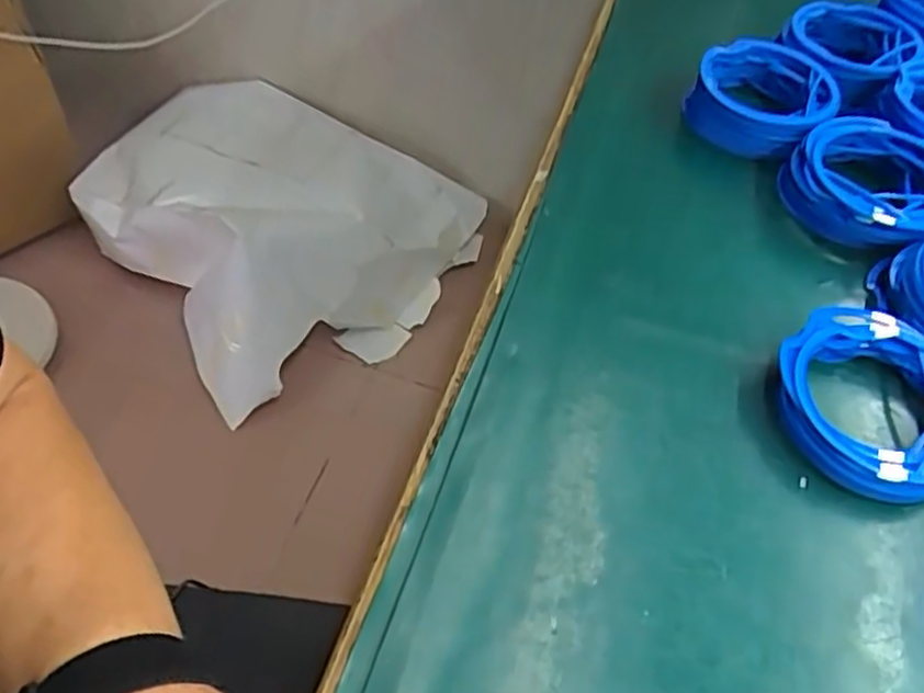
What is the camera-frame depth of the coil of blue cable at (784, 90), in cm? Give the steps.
Opposite edges: (683, 100), (841, 100)
Real span across the line of sight ≈ 11.2 cm
Span in the image = 841 − 683 = 158 px
Focal length ≈ 760 px
Depth = focal length × real span / span in the image = 760 × 11.2 / 158 = 53.9 cm
